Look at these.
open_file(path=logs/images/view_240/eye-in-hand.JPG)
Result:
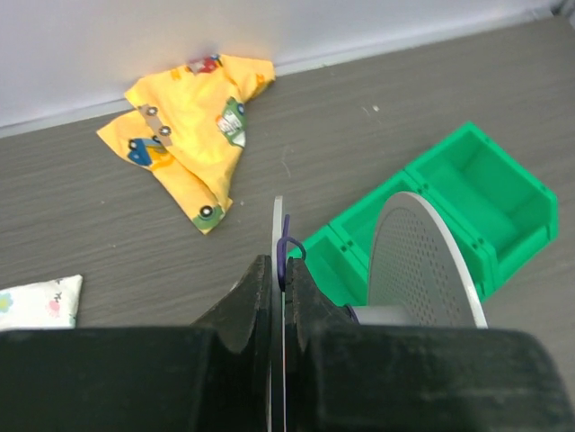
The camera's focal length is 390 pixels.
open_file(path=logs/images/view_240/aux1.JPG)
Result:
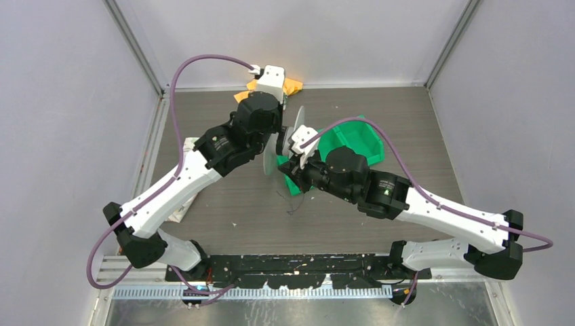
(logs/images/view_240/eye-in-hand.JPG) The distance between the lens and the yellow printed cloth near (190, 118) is 592 millimetres.
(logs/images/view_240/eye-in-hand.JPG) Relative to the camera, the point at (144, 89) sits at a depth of 614 millimetres.
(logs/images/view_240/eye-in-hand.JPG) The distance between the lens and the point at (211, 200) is 538 millimetres.
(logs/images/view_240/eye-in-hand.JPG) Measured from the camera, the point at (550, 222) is 482 millimetres away.
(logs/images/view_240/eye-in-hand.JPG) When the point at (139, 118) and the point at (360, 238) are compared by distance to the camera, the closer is the point at (360, 238).
